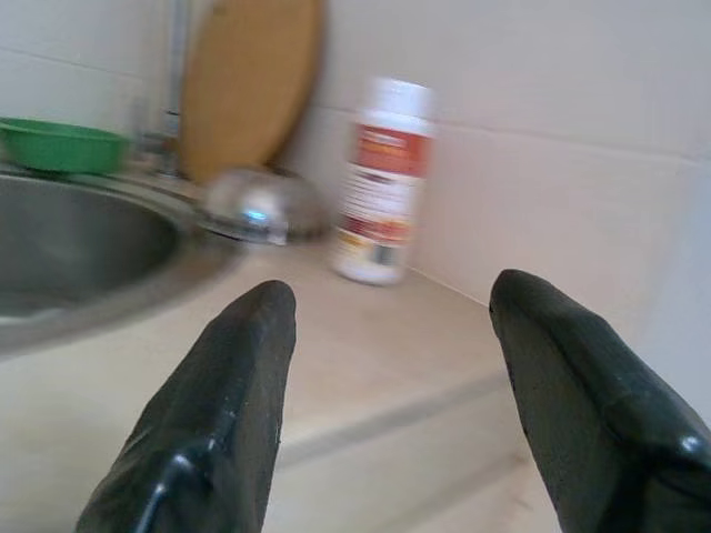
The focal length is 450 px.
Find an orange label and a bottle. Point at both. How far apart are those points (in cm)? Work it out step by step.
Orange label: pixel (389, 150), depth ≈ 30.0 cm
Bottle: pixel (393, 128), depth ≈ 29.8 cm
Offset in the image plane ≈ 1.4 cm
Depth offset = 30.0 - 29.8 = 0.2 cm
Total distance = √(offset in the image plane² + depth offset²) = √(1.4² + 0.2²) = 1.4 cm
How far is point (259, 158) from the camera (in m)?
0.487
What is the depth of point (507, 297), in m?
0.095
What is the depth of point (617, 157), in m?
0.264
